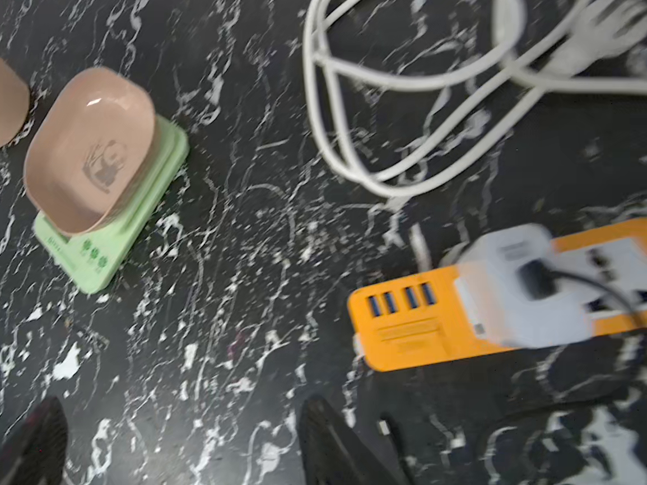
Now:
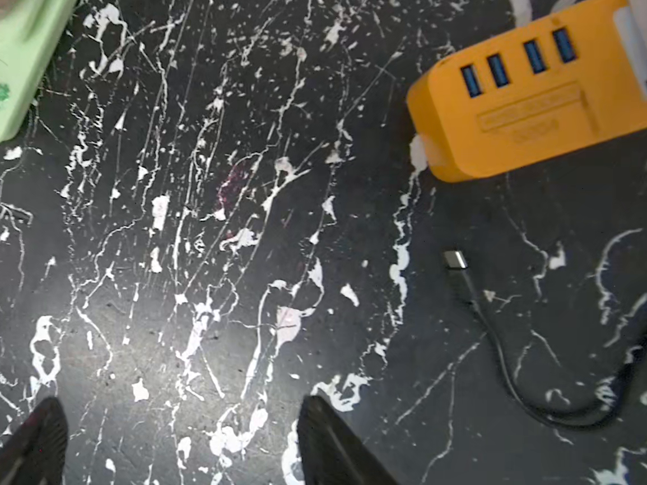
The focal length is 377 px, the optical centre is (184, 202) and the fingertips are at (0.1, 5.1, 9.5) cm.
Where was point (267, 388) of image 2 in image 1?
out of view
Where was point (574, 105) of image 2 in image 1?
[434, 333]
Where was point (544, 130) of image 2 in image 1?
[416, 346]
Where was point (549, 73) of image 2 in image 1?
[419, 310]
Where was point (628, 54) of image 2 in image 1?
[463, 307]
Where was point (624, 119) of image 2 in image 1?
[465, 347]
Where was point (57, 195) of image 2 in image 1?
[126, 332]
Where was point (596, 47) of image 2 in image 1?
[445, 298]
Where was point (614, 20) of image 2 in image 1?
[454, 284]
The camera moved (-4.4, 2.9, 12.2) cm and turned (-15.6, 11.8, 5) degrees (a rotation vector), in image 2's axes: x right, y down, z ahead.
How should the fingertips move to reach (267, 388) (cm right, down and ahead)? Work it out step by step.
Same point in image 1: out of view, so can't triangulate
Depth by eye: about 20.9 cm
Right of the camera: about 4.6 cm
Down from the camera: about 9.6 cm
Offset = (right, down, depth) - fingertips = (4.6, 9.6, 20.9) - (0.1, 5.1, 9.5) = (4.5, 4.5, 11.4) cm
Between the fingers? no
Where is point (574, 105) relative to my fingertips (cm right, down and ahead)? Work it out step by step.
Same point in image 1: (434, 333)
Lens distortion: small
Corrected for the turn = (434, 333) rotated by (15.6, -11.8, -5) degrees = (331, 202)
Parallax in x = 331 - 574 = -243 px
Pixels from centre = 331 - 184 = 147 px
Depth = (focal length * move right - pixels from centre * move ahead) / parallax = (377 * (-4.4) - 147 * 12.2) / (-243) = (-1658.8 - 1793.4) / (-243) = -3452.2 / (-243) = 14.2 cm
Right of the camera: about 14.8 cm
Down from the camera: about -3.4 cm
Offset = (right, down, depth) - fingertips = (14.8, -3.4, 14.2) - (0.1, 5.1, 9.5) = (14.7, -8.5, 4.7) cm
Between the fingers? no
